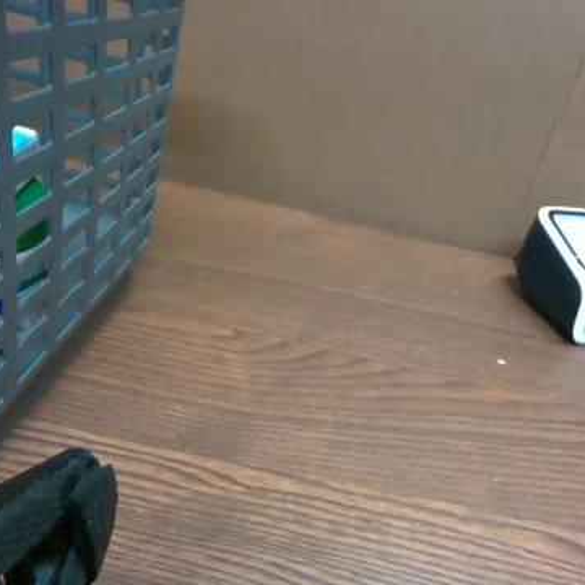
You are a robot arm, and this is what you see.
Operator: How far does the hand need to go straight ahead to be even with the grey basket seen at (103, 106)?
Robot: 19.5 cm.
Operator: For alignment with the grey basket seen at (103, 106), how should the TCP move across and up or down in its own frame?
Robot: 12.1 cm left, 4.2 cm up.
